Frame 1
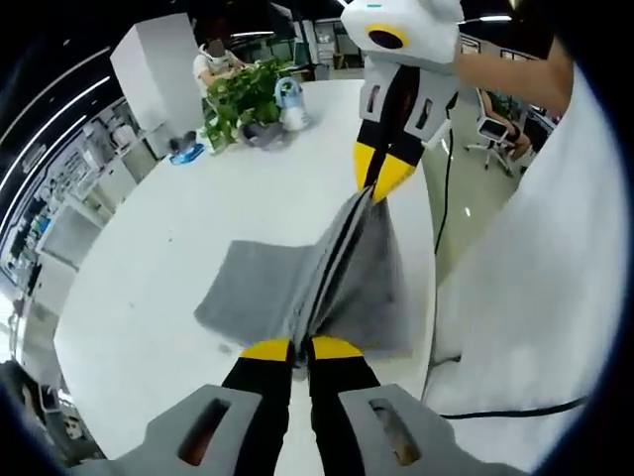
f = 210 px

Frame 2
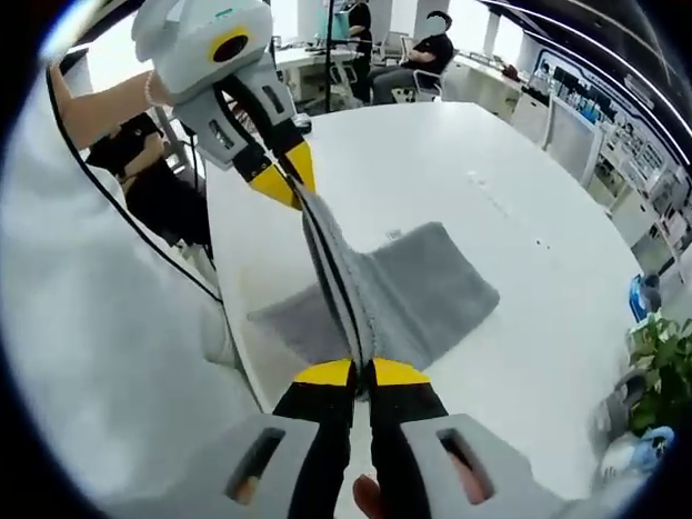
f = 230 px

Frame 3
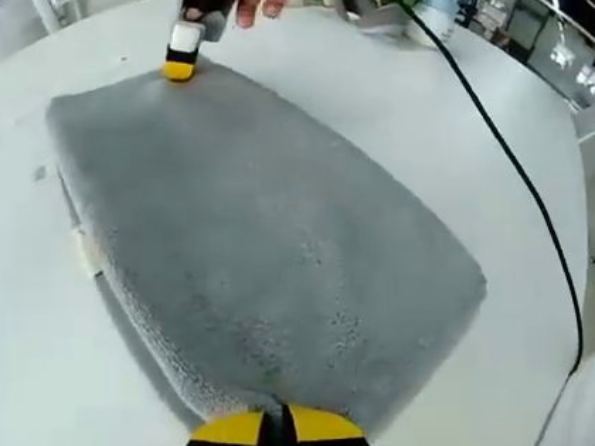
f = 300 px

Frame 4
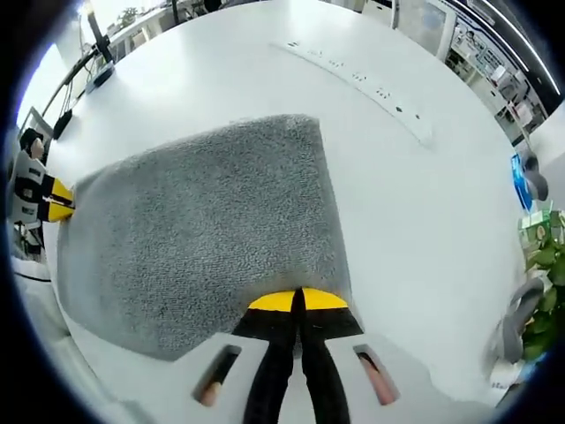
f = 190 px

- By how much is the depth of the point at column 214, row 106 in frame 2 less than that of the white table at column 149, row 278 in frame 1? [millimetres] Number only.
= 273
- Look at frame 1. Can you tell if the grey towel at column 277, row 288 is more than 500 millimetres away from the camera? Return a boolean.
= false
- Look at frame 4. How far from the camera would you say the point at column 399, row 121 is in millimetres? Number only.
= 185
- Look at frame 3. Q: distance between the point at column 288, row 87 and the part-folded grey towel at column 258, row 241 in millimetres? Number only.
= 206
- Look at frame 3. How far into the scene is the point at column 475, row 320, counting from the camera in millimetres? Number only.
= 158
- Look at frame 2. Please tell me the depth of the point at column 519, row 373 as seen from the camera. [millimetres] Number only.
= 252
